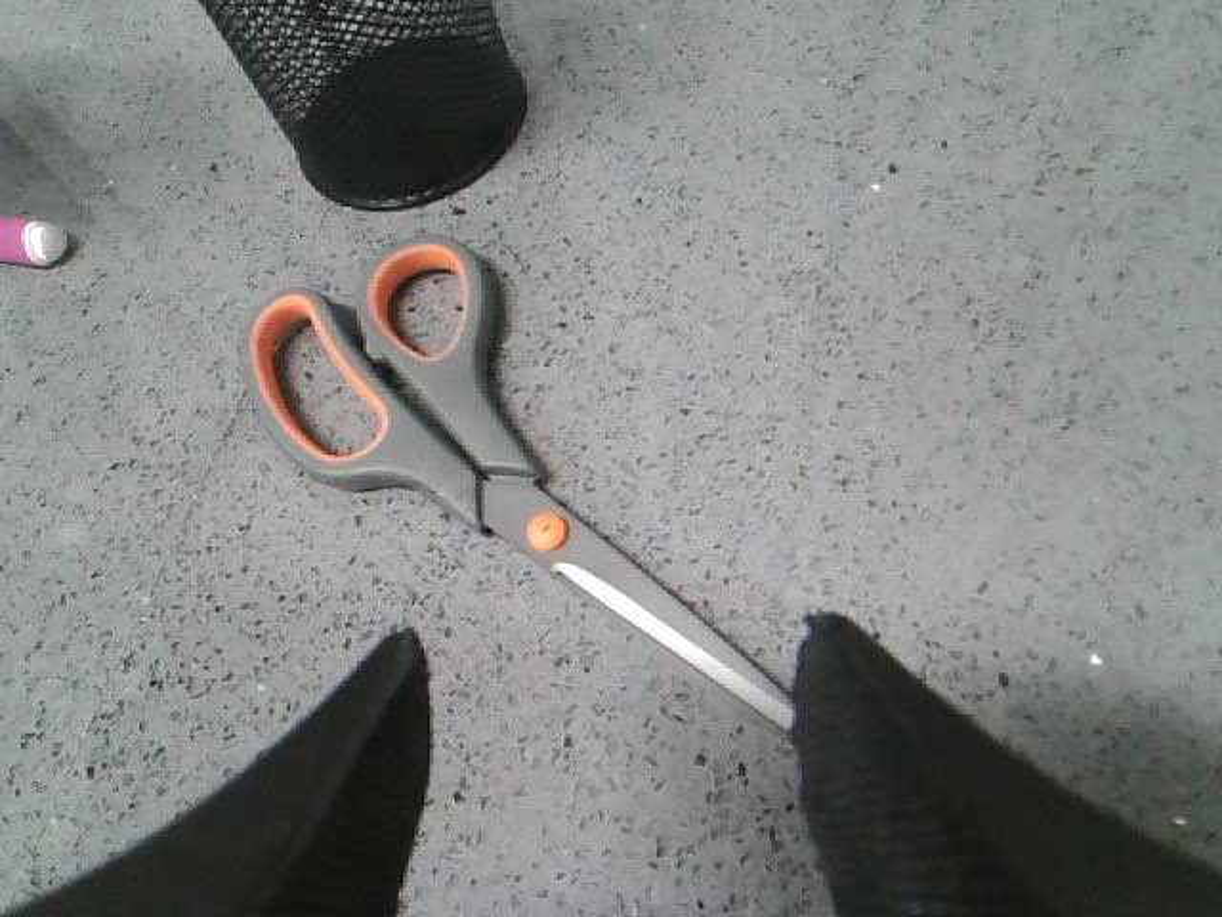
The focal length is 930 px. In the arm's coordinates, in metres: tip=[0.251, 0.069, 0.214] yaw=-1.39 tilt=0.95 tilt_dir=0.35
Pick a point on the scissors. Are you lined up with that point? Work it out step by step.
Scissors: at (443, 440)
Where the gripper would land, going straight down: (732, 833)
Error right in the picture ≈ -0.068 m
Error up in the picture ≈ 0.102 m
Picture right, in the arm's axes = (cos(yaw), sin(yaw)) = (cos(-1.39), sin(-1.39)) = (0.180, -0.984)
Picture up, in the arm's axes = (-sin(yaw), cos(yaw)) = (0.984, 0.180)
Move = error right × picture right + error up × picture up = -0.068 × (0.180, -0.984) + 0.102 × (0.984, 0.180) = (0.088, 0.085) m
Goal = tip + move = (0.251, 0.069) + (0.088, 0.085) = (0.339, 0.154) m
Distance to move = √(0.088² + 0.085²) = 0.122 m
Lined up (within 0.02 m)? 0.122 ≥ 0.02, so no
